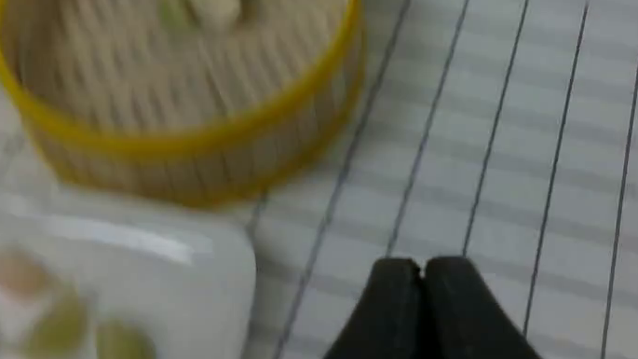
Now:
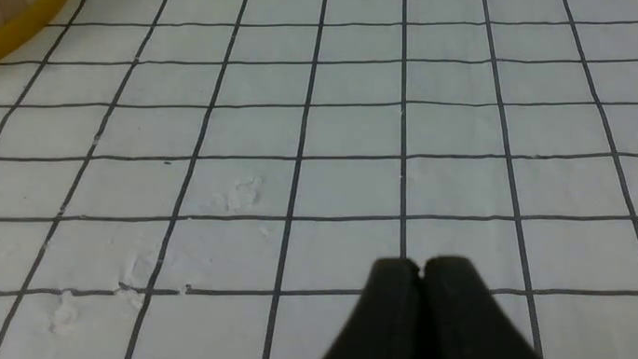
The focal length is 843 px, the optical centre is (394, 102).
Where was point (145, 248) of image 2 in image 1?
out of view
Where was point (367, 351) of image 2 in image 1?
on the gripper
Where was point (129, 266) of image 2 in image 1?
out of view
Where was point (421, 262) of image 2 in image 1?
on the gripper
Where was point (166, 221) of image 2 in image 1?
hidden
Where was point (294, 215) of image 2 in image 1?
hidden
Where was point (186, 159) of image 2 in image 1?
hidden
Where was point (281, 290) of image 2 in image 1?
out of view
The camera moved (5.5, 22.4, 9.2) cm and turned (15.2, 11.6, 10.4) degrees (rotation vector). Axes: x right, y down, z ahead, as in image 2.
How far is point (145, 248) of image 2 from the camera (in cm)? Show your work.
Same point in image 1: out of view, so can't triangulate
Estimated depth ≈ 34.5 cm
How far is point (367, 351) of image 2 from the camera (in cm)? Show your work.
Same point in image 1: it moves with the camera, so can't triangulate
Estimated depth ≈ 8.9 cm
